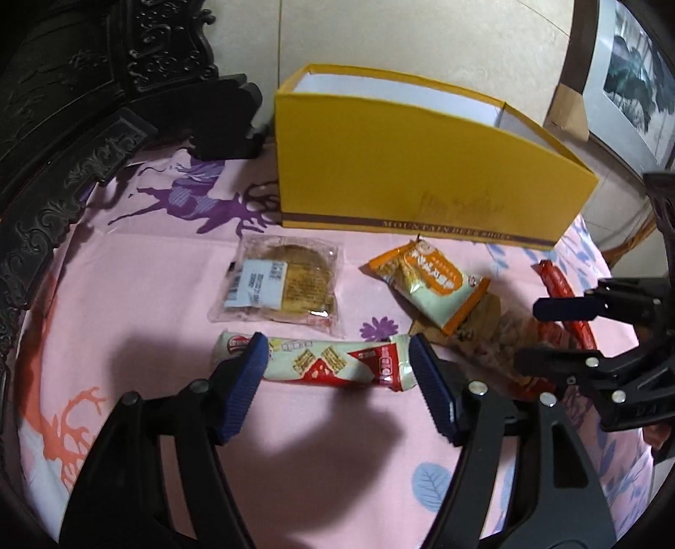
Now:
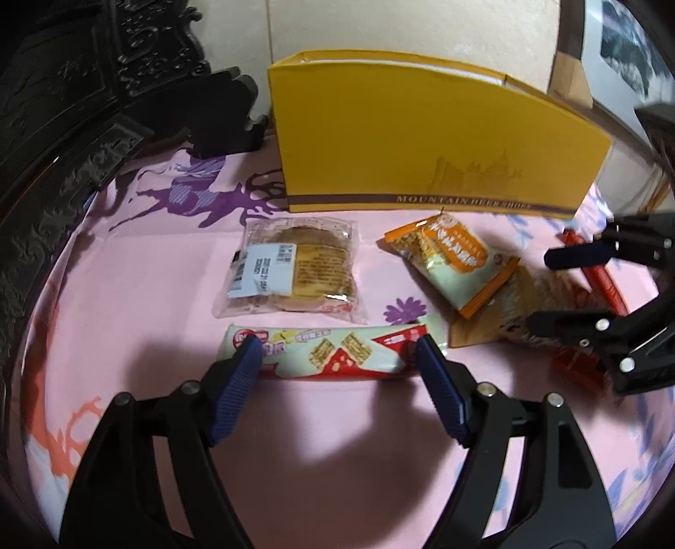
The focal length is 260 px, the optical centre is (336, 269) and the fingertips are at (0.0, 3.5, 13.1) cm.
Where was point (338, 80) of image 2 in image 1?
[338, 112]
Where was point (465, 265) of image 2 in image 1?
[443, 288]
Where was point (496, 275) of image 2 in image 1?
[469, 296]
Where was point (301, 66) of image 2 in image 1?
[305, 96]
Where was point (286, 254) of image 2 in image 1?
[278, 272]
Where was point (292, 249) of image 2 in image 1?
[283, 268]
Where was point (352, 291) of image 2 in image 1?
[333, 309]
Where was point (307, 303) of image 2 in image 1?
[293, 316]
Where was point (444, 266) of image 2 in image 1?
[426, 289]
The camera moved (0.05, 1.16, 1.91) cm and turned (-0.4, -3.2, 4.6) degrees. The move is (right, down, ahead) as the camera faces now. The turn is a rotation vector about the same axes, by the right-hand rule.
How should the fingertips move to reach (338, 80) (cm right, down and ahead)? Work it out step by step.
In image 1: (338, 112)
Lens distortion: too large to triangulate
Depth ≈ 12.7 cm
Right of the camera ≈ 0.1 cm
Down from the camera ≈ -11.4 cm
From the fingertips = (right, down, depth) - fingertips = (0.1, -11.4, 12.7) - (0.0, 3.5, 13.1) = (0.1, -14.9, -0.4) cm
Between the fingers? no
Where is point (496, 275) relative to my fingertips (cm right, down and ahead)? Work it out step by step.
In image 1: (469, 296)
Lens distortion: too large to triangulate
Depth ≈ 13.8 cm
Right of the camera ≈ 9.8 cm
Down from the camera ≈ 0.4 cm
From the fingertips = (right, down, depth) - fingertips = (9.8, 0.4, 13.8) - (0.0, 3.5, 13.1) = (9.8, -3.1, 0.7) cm
Between the fingers? no
